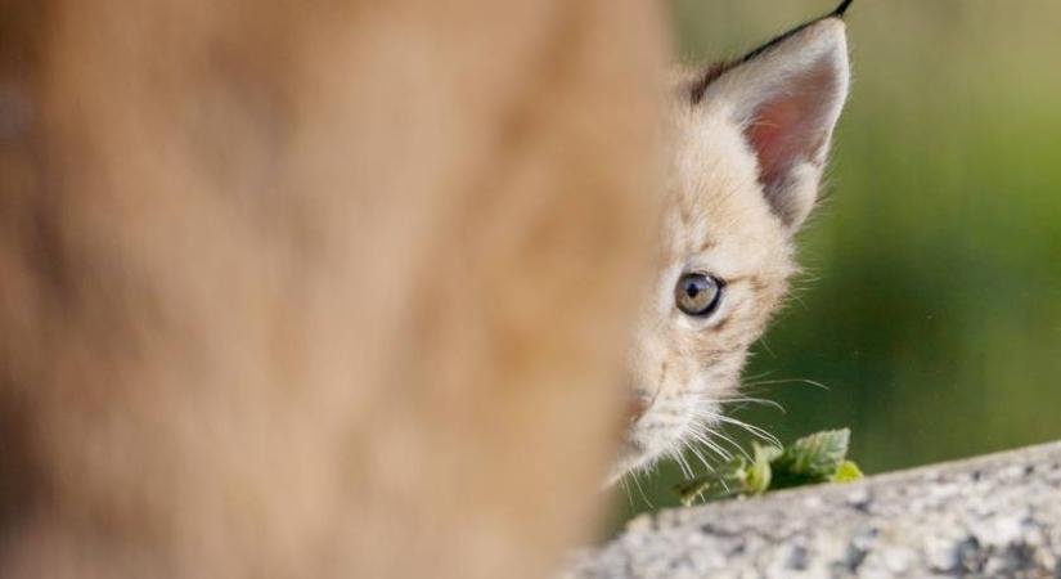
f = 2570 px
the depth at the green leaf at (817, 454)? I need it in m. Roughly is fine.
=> 0.76 m.
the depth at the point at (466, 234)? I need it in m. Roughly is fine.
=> 0.46 m.
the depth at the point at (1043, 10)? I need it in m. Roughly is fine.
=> 0.77 m.
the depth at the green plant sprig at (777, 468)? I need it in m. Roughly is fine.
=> 0.75 m.
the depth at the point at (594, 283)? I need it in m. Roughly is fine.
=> 0.48 m.
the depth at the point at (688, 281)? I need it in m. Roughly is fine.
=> 0.75 m.
